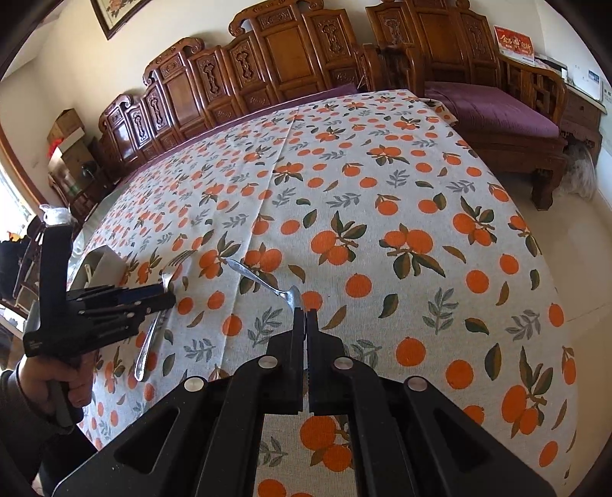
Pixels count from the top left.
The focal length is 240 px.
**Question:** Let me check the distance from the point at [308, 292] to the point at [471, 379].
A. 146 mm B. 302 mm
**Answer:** A. 146 mm

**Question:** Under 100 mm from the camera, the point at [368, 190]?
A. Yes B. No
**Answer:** B. No

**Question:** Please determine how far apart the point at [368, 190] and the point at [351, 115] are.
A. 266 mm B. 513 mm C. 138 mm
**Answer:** A. 266 mm

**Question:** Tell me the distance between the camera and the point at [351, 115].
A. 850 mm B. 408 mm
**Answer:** B. 408 mm

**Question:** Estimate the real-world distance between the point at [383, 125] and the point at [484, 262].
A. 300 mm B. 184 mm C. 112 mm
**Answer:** A. 300 mm

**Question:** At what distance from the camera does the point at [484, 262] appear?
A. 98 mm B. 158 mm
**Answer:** B. 158 mm

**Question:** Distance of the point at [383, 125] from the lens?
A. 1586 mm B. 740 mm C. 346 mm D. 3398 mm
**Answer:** C. 346 mm

